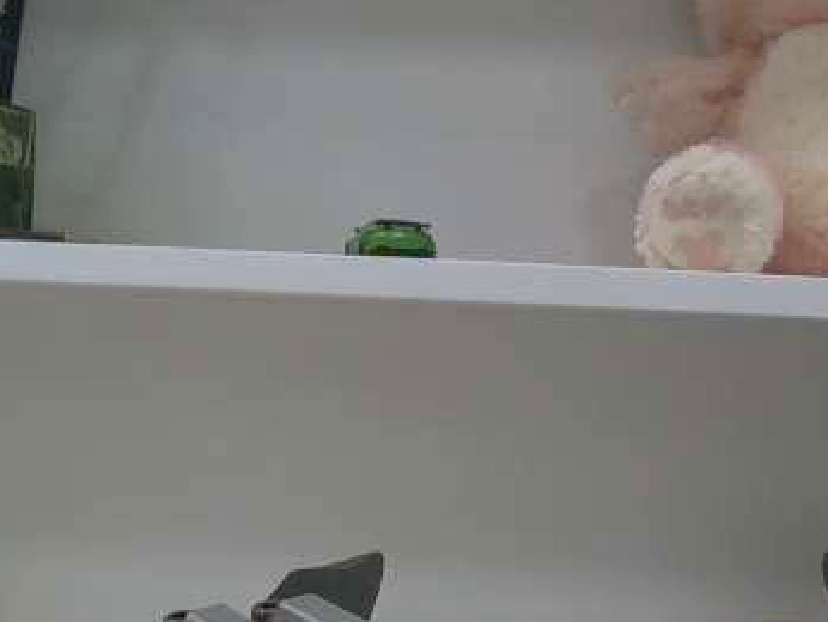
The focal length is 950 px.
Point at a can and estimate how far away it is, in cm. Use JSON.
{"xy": [386, 235], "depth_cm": 47.6}
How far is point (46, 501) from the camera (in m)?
0.672
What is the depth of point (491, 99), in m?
0.647
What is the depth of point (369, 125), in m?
0.651
